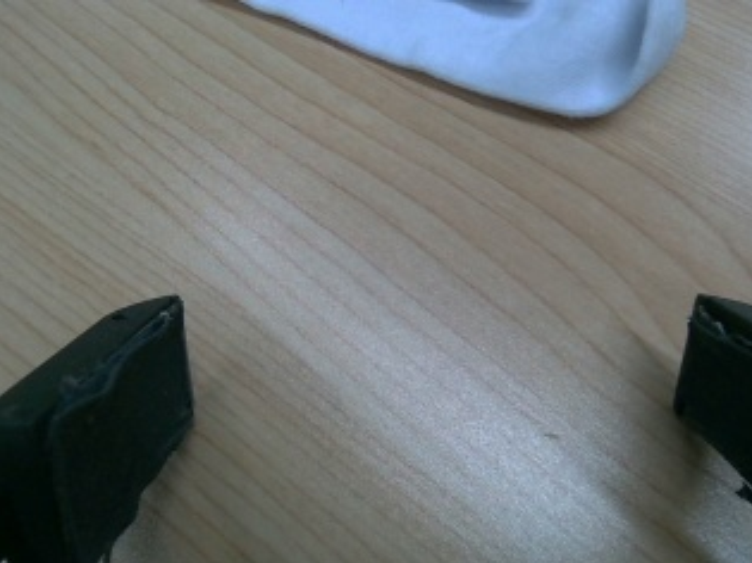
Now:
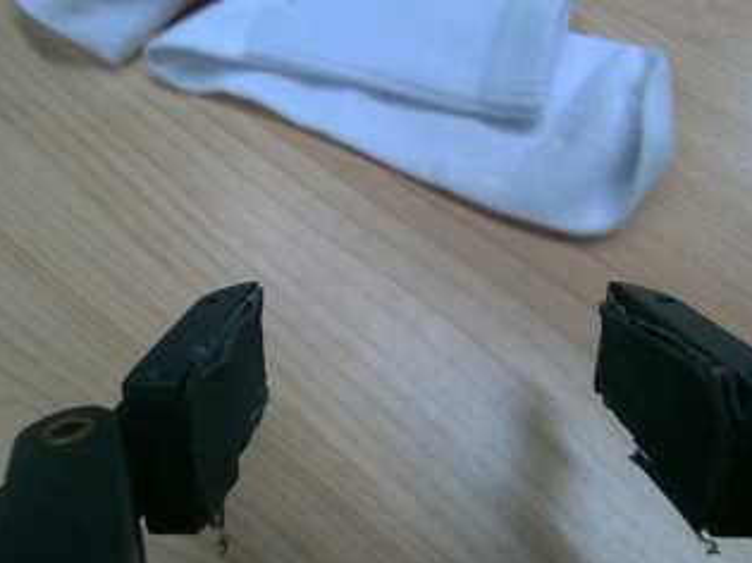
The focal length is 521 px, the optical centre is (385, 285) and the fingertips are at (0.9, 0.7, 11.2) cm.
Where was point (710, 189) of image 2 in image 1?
[720, 75]
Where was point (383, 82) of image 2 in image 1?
out of view
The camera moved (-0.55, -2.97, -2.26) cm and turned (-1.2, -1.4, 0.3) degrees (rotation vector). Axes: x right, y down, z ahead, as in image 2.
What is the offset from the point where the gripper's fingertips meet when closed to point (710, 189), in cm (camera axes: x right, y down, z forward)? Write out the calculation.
Same point in image 1: (720, 75)
Lens distortion: small
Without the rotation = (720, 75) rotated by (1.2, 1.4, -0.3) degrees = (740, 57)
Parallax in y = 57 − 189 = -132 px
Pixels from centre = 57 − 285 = -228 px
Depth = (focal length × move down − pixels from centre × move ahead) / parallax = (521 × (-2.97) − (-228) × (-2.26)) / (-132) = (-1547.37 − 515.28) / (-132) = -2062.65 / (-132) = 15.6 cm
Right of the camera = (x − centre x) × depth / focal length = (710 − 385) × 15.6 / 521 = 9.7 cm
Down from the camera = (y − centre y) × depth / focal length = (189 − 285) × 15.6 / 521 = -2.9 cm
From the fingertips = (right, down, depth) − fingertips = (9.7, -2.9, 15.6) − (0.9, 0.7, 11.2) = (8.8, -3.6, 4.4) cm
Would closing now pinch that exact spot? no
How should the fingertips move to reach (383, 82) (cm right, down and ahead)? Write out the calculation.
Same point in image 1: out of view, so can't triangulate
Depth ≈ 16.5 cm
Right of the camera = (x − centre x) × depth / focal length = (383 − 385) × 16.5 / 521 = -0.1 cm
Down from the camera = (y − centre y) × depth / focal length = (82 − 285) × 16.5 / 521 = -6.4 cm
From the fingertips = (right, down, depth) − fingertips = (-0.1, -6.4, 16.5) − (0.9, 0.7, 11.2) = (-1.0, -7.1, 5.3) cm
Would closing now pinch that exact spot? no
